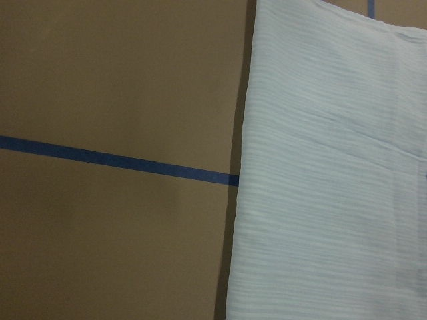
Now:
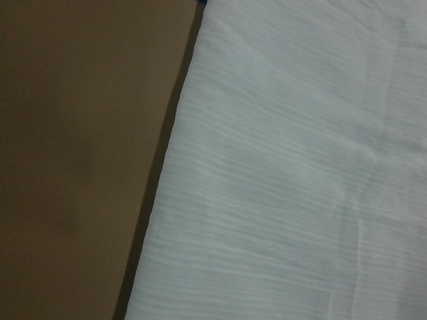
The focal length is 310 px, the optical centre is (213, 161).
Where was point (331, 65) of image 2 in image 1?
[359, 217]
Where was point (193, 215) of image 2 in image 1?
out of view
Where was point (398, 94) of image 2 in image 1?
out of view
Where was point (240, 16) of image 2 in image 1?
[268, 197]
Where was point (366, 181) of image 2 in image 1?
out of view
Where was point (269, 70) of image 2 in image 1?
[302, 241]
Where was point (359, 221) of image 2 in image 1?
out of view
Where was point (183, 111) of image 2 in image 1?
[231, 306]
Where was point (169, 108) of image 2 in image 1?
[217, 307]
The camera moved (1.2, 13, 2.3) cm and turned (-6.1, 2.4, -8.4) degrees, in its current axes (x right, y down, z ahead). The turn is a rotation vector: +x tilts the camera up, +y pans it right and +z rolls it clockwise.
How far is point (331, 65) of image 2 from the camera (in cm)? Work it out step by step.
Match in image 1: (359, 217)
Lens distortion: small
Corrected for the turn = (359, 217) rotated by (6.1, -2.4, 8.4) degrees = (334, 202)
Disparity in y = 202 − 65 = 137 px
Pixels from centre = 202 − 161 = 41 px
Depth = (focal length × move down − pixels from centre × move ahead) ÷ disparity = (310 × 13 − 41 × 2.3) ÷ 137 = (4030 − 94.3) ÷ 137 = 3935.7 ÷ 137 = 28.7 cm
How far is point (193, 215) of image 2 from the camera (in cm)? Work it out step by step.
Match in image 1: out of view, so can't triangulate
Depth ≈ 23.9 cm
